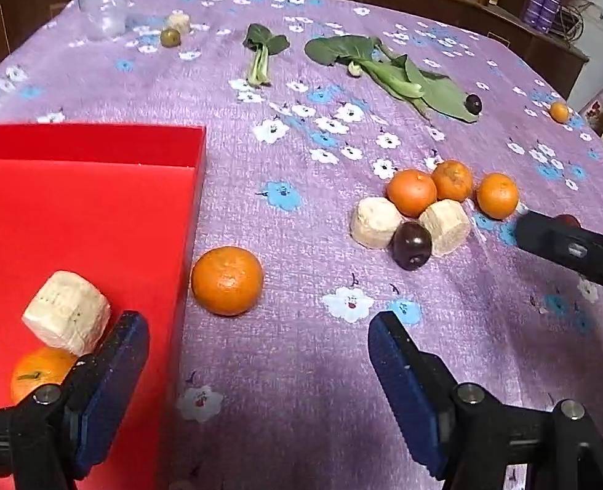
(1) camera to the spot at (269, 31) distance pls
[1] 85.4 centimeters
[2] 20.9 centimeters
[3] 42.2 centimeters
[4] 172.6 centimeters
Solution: 3
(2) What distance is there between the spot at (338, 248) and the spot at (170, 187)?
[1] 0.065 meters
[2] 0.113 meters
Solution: 2
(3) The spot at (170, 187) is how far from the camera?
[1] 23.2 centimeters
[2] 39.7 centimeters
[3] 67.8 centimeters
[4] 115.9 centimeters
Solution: 1
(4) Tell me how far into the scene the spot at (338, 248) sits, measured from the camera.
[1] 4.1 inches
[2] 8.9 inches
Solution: 2
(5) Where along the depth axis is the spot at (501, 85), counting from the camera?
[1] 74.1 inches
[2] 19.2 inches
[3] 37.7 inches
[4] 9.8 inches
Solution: 2
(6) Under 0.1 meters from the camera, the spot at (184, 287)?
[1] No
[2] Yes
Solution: 1
